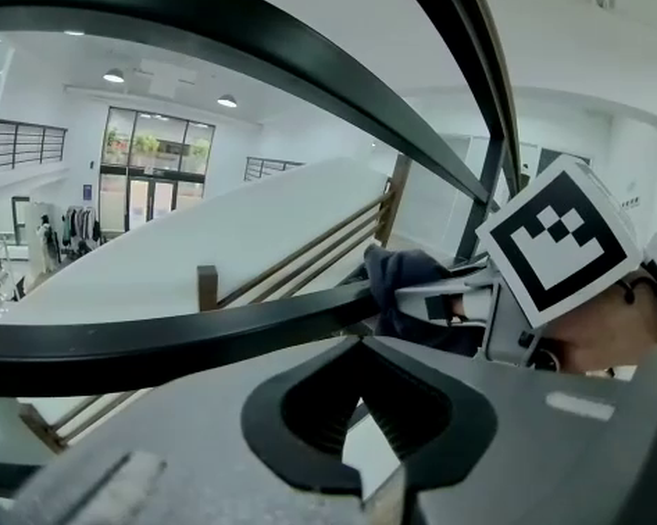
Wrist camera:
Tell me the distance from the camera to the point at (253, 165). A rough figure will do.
20 feet
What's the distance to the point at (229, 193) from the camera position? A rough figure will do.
5 feet
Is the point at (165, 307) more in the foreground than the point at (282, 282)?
yes
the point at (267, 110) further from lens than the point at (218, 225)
yes
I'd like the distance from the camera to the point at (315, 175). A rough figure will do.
6 feet
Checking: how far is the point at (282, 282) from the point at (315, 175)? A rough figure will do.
3 feet
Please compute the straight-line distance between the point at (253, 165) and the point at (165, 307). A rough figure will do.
20 feet
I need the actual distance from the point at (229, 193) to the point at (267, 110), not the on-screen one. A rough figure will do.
19 feet
